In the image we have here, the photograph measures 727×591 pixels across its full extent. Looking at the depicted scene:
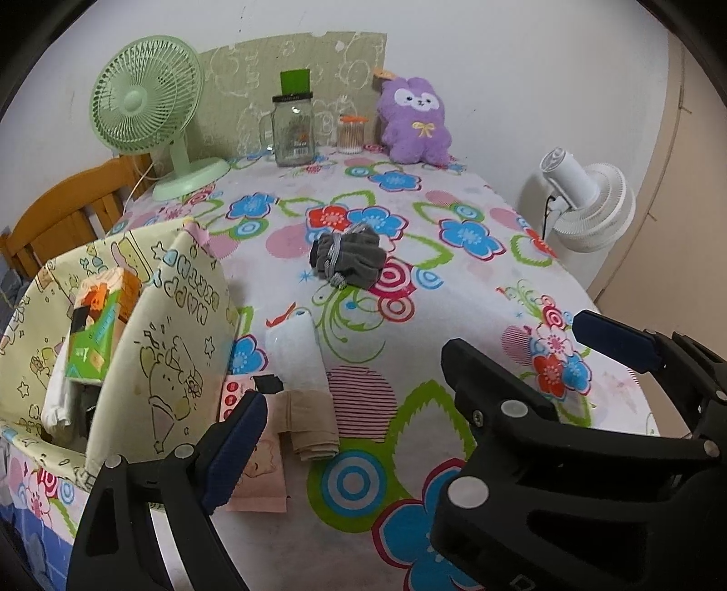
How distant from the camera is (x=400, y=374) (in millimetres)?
189

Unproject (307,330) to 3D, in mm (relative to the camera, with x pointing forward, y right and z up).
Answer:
(183, -39, -9)

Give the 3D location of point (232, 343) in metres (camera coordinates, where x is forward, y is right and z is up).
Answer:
(0.191, -0.099, -0.020)

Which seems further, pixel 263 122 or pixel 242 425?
pixel 263 122

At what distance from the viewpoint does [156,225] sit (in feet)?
0.443

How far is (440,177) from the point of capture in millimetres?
430

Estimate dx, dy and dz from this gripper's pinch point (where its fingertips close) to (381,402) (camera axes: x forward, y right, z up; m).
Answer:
(0.044, 0.010, -0.020)

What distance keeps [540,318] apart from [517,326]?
32 mm

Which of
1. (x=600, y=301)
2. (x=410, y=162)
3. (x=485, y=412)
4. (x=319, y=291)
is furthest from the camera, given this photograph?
(x=600, y=301)

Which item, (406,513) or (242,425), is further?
(406,513)

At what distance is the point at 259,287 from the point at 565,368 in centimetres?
27.9

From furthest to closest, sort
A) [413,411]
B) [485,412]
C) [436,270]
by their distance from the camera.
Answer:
[436,270] → [413,411] → [485,412]

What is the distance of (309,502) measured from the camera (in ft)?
0.430

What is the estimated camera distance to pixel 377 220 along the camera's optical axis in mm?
316

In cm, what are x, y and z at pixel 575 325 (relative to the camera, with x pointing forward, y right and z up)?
(12.7, 11.9, -0.5)

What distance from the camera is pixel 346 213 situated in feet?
1.072

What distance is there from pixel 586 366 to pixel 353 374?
8.15 inches

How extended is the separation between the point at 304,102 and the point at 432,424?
0.502 metres

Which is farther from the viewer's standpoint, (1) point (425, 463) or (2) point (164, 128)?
(2) point (164, 128)

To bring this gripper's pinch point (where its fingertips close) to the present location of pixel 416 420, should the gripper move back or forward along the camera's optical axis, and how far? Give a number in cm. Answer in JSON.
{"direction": "forward", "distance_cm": 3.6}

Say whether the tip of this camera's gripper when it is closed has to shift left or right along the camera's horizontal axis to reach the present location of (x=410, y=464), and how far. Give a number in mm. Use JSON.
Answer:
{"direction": "right", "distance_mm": 26}

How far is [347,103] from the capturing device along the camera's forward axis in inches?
18.91

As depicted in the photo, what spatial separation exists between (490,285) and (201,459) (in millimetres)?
261

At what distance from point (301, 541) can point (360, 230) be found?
24.2 centimetres

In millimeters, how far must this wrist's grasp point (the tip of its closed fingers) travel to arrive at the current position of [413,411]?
56

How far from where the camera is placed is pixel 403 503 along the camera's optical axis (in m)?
0.132

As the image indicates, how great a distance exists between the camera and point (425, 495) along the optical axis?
0.135 meters
